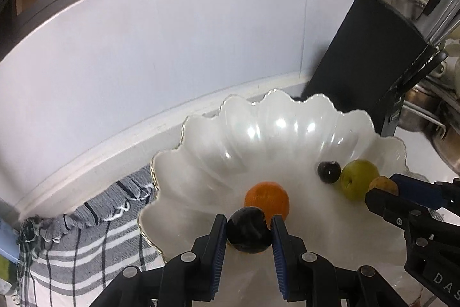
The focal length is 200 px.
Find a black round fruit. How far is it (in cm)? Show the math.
Pixel: (329, 171)
Edges: (329, 161), (329, 183)
Apparent size = 183 − 161 = 22 px
True size ≈ 2.5 cm
Depth = focal length × true size ÷ apparent size = 200 × 2.5 ÷ 22 = 22.7 cm
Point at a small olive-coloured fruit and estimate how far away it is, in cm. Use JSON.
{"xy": [358, 173], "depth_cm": 18.6}
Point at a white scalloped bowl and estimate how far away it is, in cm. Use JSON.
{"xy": [278, 139], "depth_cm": 25.7}
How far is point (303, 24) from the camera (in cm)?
25.5
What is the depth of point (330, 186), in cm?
22.2
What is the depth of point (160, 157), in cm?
17.5
